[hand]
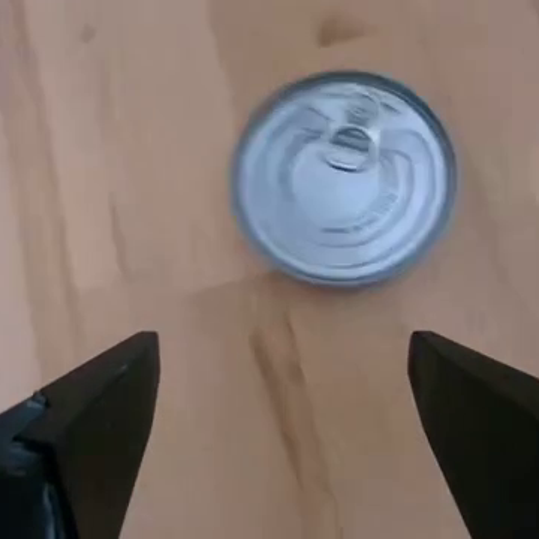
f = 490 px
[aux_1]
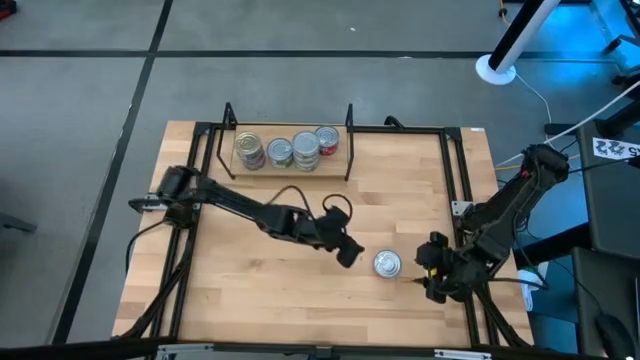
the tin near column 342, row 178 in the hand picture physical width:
8 centimeters
